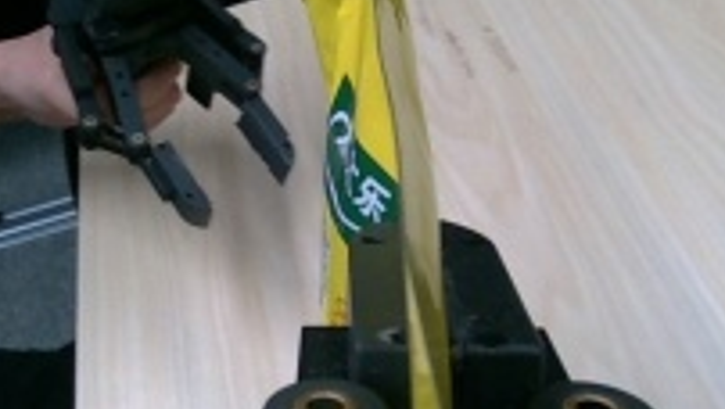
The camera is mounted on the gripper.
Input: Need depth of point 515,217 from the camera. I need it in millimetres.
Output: 420 millimetres
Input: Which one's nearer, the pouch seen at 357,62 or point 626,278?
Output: The pouch seen at 357,62
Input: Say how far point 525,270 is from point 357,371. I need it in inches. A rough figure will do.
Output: 13 inches
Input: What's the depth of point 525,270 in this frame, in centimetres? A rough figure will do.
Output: 40 centimetres
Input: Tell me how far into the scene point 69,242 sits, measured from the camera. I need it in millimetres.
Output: 1355 millimetres
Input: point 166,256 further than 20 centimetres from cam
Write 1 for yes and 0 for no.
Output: 1
